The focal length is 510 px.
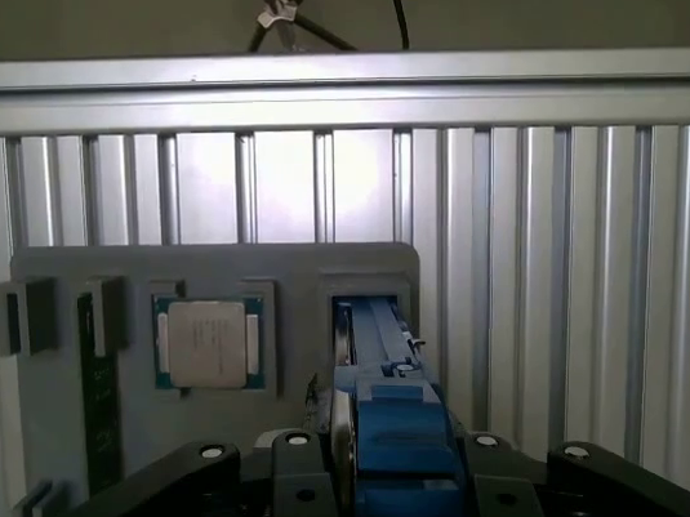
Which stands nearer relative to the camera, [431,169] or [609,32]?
[431,169]

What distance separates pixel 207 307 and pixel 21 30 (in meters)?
1.11

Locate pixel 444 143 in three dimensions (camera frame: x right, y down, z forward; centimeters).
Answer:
(5.0, -5.8, 25.8)

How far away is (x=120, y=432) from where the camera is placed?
0.842 feet

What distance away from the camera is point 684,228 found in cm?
26.3

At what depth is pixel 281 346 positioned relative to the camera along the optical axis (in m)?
0.25

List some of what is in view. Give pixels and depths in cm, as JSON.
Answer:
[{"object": "disk", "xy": [381, 338], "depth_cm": 17.3}]

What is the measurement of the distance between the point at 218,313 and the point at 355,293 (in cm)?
6.6

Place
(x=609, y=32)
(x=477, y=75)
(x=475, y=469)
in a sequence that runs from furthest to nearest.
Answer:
(x=609, y=32), (x=477, y=75), (x=475, y=469)

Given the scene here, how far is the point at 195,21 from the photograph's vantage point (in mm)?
1016

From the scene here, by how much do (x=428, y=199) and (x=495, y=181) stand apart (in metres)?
0.04

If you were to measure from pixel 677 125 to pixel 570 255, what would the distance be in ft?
0.28

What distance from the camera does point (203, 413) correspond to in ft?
0.84

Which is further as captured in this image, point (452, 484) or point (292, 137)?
point (292, 137)

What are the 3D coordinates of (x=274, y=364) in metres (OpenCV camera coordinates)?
(-0.034, 0.051, 0.245)

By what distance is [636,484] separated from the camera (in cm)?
9.7

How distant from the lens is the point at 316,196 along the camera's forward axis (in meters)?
0.26

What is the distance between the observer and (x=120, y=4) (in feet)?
3.34
